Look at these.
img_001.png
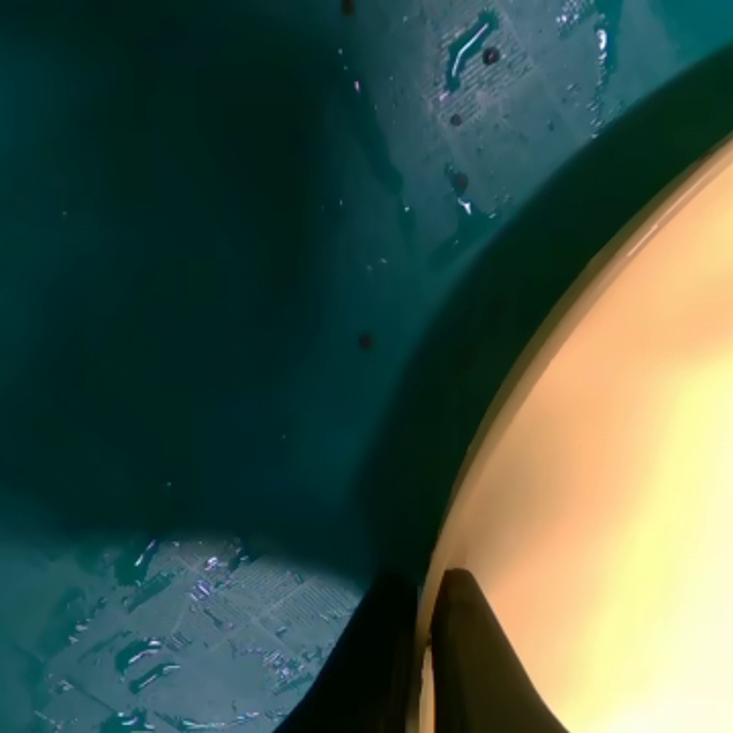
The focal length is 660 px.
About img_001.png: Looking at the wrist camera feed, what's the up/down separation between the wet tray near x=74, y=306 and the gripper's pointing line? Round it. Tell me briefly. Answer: I'd say 4 centimetres up.
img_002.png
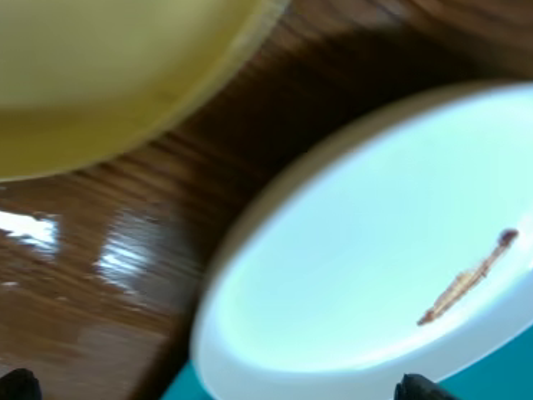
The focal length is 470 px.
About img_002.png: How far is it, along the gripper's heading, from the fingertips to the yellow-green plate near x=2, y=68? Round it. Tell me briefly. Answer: Estimated 8 centimetres.
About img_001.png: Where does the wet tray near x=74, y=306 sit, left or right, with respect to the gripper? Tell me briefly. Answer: The answer is left.
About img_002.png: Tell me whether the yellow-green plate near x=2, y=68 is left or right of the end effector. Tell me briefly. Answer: Left, as far as I can tell.
